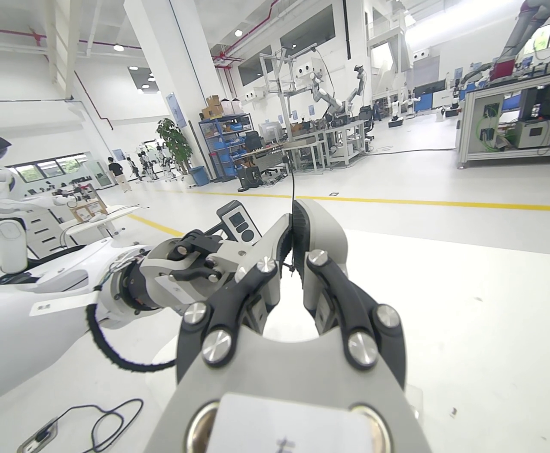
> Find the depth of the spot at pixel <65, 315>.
15 centimeters
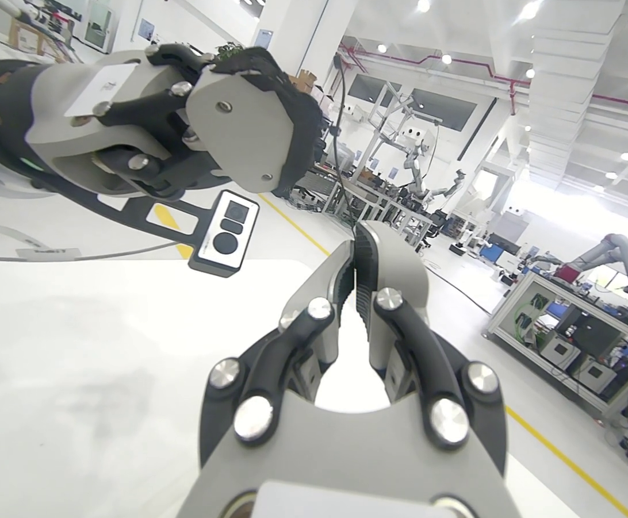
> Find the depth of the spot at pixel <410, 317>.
8 centimeters
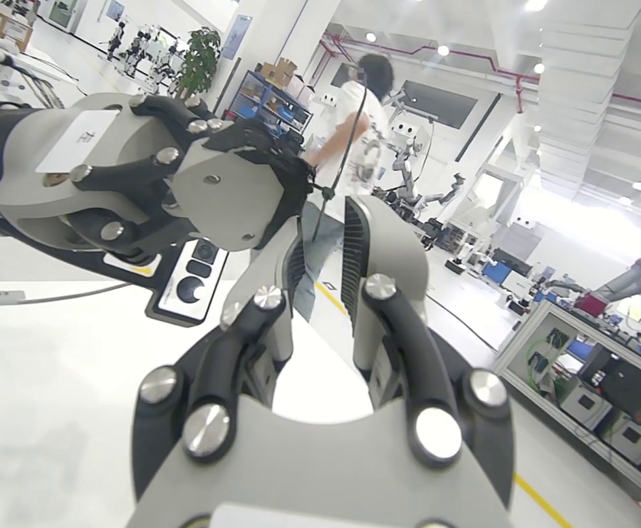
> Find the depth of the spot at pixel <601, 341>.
267 centimeters
